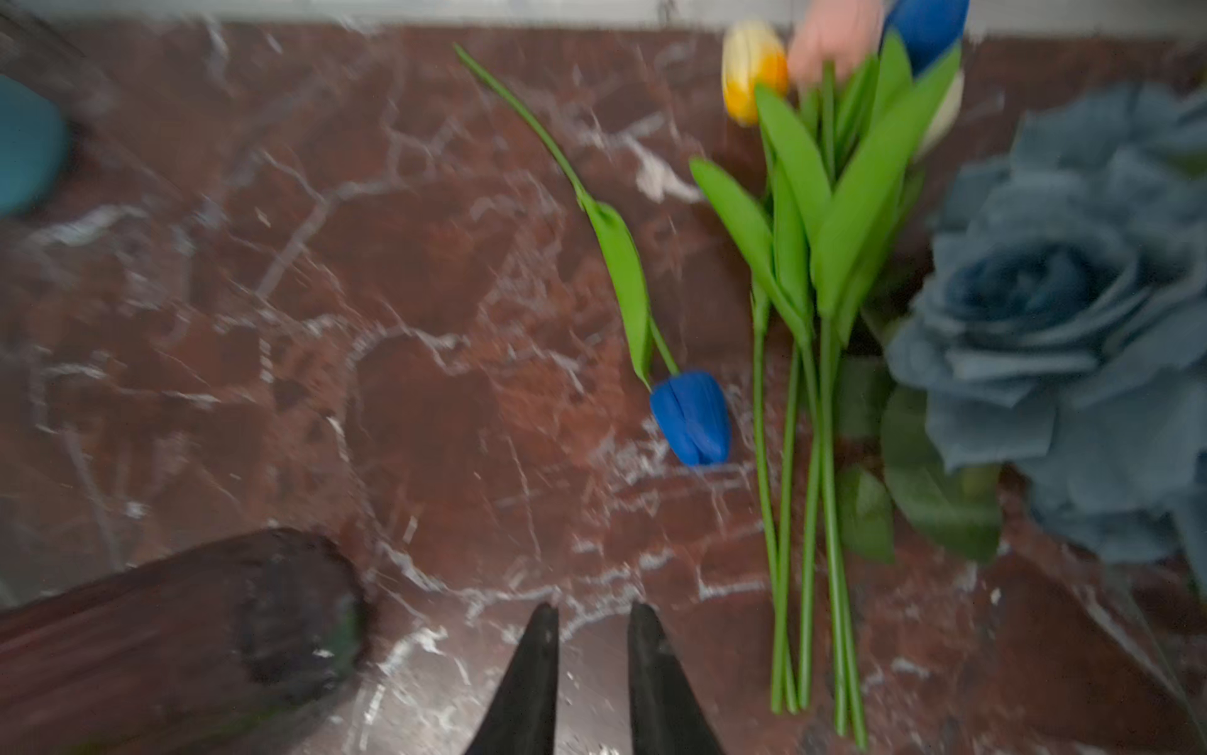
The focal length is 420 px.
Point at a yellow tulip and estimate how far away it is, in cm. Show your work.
Location: (752, 53)
Edge pixels: (722, 74), (787, 72)
Span in the image = sqrt((787 - 722)^2 + (74 - 72)^2) = 65 px
Real span ≈ 3.2 cm
Depth = focal length * real span / span in the image = 420 * 3.2 / 65 = 20.7 cm
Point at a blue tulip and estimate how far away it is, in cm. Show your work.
Location: (685, 399)
Edge pixels: (663, 431), (726, 409)
Span in the image = sqrt((726 - 663)^2 + (431 - 409)^2) = 67 px
Real span ≈ 3.1 cm
Depth = focal length * real span / span in the image = 420 * 3.1 / 67 = 19.4 cm
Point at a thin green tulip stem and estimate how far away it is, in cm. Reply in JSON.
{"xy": [781, 651], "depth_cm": 19.7}
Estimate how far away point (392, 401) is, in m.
0.263
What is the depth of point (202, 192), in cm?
32.2
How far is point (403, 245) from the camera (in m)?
0.281
